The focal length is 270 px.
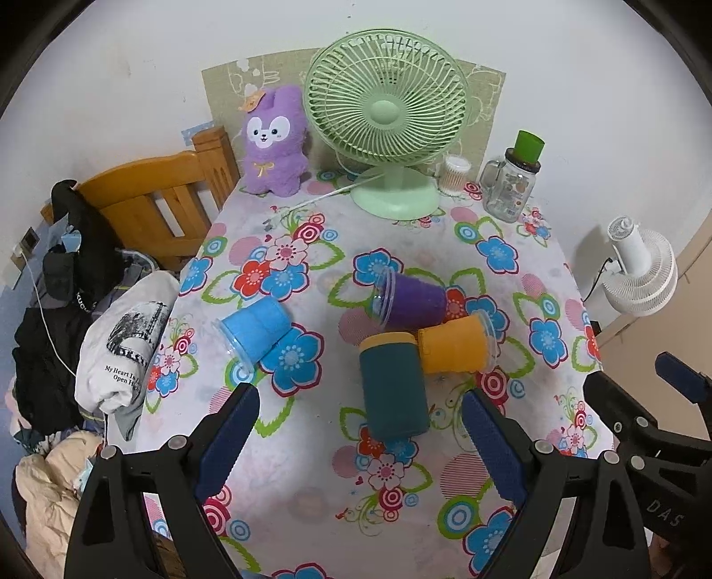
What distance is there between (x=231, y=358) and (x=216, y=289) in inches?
4.91

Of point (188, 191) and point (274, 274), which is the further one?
point (188, 191)

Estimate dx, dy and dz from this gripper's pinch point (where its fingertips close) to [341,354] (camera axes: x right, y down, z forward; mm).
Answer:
(-21, 21, 208)

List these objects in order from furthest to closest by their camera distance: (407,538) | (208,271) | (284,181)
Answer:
(284,181)
(208,271)
(407,538)

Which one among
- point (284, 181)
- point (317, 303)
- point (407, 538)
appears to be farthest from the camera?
point (284, 181)

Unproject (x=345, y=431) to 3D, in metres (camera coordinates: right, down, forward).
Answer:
(-0.015, 0.137, 0.290)

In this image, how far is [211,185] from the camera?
1.750 feet

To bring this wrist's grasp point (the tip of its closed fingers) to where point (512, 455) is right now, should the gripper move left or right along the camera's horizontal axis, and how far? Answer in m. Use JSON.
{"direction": "right", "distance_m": 0.049}

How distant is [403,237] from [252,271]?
25.5 cm

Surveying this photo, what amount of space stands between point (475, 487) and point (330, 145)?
496mm

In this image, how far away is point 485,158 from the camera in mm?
502

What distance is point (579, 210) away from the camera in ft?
1.84

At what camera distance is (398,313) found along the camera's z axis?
310mm

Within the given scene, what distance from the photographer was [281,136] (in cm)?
41.3

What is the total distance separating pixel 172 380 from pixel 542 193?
2.870ft

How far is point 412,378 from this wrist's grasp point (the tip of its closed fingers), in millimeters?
158

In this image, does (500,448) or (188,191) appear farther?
(188,191)

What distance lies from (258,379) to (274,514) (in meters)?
0.17

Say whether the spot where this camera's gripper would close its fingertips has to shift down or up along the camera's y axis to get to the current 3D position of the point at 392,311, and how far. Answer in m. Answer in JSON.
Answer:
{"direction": "up", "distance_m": 0.033}

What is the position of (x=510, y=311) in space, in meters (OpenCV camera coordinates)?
(0.232, 0.002, 0.372)

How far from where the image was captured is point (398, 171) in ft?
1.49

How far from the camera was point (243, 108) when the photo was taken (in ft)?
1.30

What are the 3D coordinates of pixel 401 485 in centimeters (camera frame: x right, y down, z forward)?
(4.8, 19.4, 25.6)

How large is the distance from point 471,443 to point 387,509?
0.409 feet

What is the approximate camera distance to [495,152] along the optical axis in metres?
0.48

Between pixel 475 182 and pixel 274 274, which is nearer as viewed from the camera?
pixel 274 274

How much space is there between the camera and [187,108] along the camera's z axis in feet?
1.28
